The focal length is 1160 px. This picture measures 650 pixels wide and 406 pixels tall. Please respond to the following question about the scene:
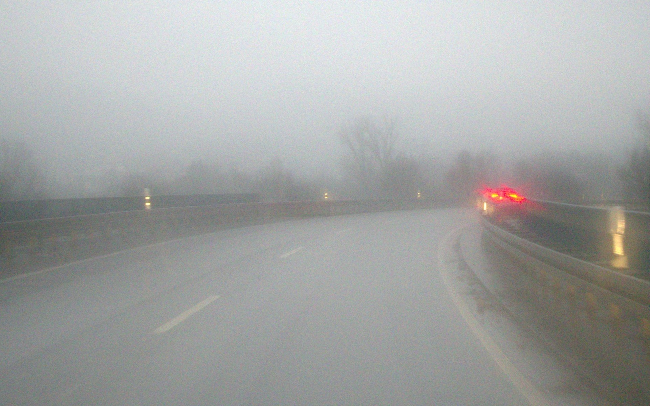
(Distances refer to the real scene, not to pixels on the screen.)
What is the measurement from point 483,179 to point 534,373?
64.6 ft

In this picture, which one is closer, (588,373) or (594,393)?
(594,393)

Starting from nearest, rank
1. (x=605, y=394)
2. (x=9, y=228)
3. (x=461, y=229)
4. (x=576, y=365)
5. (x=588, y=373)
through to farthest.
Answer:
(x=605, y=394), (x=588, y=373), (x=576, y=365), (x=9, y=228), (x=461, y=229)

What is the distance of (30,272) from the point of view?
18.4 metres

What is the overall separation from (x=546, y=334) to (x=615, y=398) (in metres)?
3.46

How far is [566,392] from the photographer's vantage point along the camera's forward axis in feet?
28.7

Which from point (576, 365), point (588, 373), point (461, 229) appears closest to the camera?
point (588, 373)

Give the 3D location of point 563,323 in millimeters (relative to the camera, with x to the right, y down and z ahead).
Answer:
(2173, 1115, 10479)

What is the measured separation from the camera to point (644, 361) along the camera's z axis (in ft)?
33.2

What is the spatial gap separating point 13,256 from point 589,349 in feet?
44.5

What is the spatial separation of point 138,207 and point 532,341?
74.7 feet

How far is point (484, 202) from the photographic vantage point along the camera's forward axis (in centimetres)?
2888

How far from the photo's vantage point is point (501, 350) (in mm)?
10950

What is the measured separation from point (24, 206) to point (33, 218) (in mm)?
718

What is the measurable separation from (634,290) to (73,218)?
19309 millimetres

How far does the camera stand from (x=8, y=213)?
77.0 feet

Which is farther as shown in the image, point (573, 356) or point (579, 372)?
point (573, 356)

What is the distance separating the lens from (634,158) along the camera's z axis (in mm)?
10437

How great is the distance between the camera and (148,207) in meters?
30.7

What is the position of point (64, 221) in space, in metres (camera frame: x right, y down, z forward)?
(-5.98, 0.53, 26.86)

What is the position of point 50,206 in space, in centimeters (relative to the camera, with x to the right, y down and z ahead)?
(-605, 17, 2573)

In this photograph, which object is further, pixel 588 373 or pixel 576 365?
pixel 576 365

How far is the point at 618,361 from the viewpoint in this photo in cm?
1010
